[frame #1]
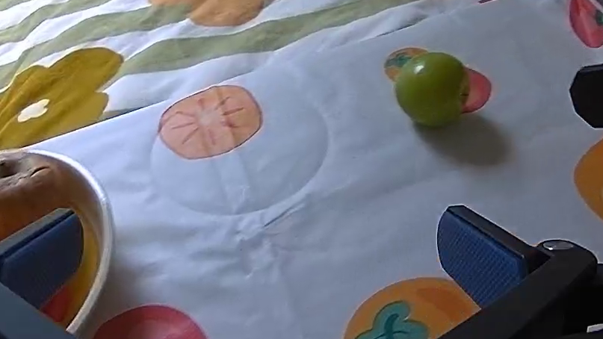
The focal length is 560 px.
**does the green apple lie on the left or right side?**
Right

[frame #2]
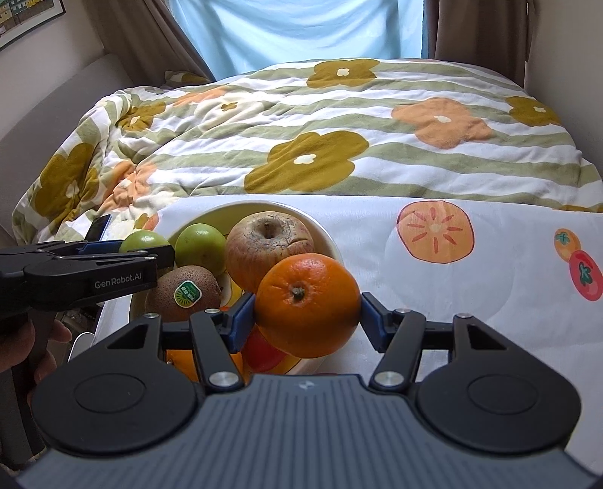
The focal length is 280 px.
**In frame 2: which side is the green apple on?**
Left

